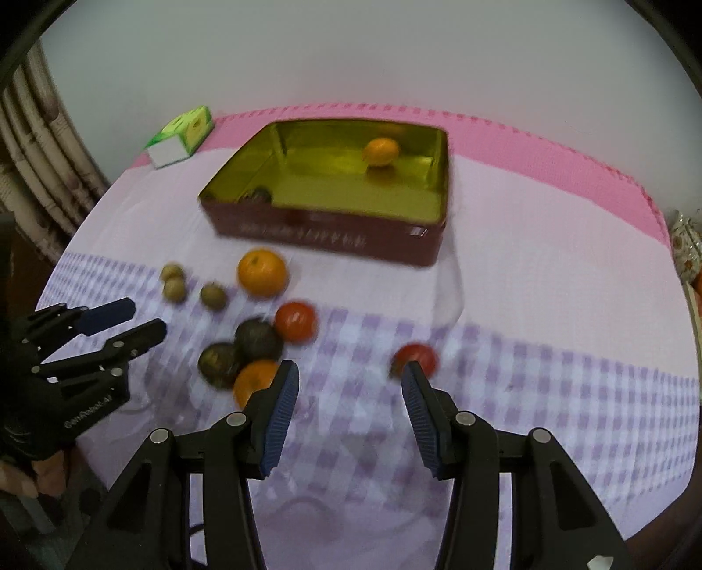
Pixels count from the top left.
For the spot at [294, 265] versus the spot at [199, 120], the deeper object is the spot at [199, 120].
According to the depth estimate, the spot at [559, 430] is 0.143 metres from the camera.
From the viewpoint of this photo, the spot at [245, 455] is 0.063 metres away.
